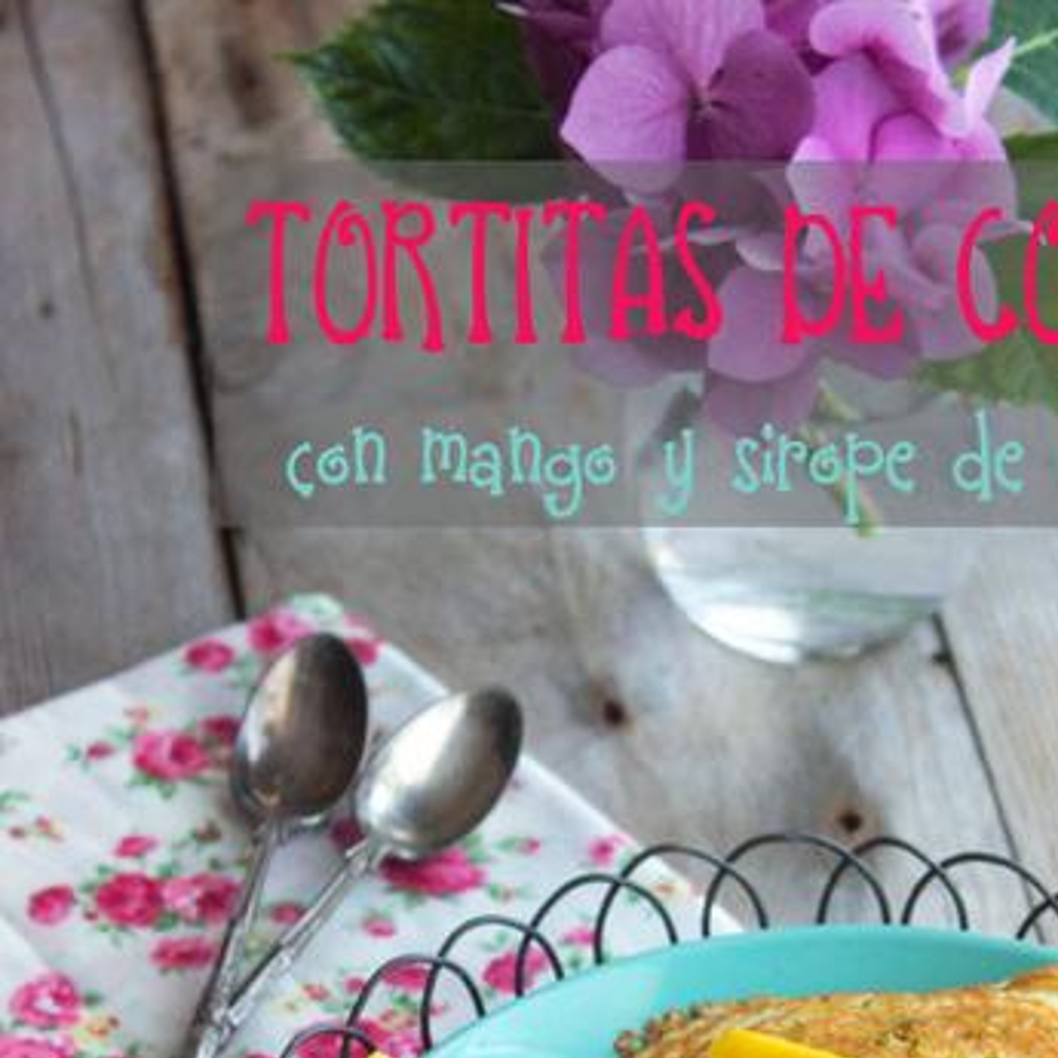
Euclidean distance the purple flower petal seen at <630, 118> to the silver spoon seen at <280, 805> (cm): 16.1
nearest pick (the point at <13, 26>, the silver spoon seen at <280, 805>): silver spoon seen at <280, 805>
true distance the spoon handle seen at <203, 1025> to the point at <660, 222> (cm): 16.9
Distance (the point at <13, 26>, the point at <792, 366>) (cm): 38.2
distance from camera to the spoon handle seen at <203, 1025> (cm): 74.4
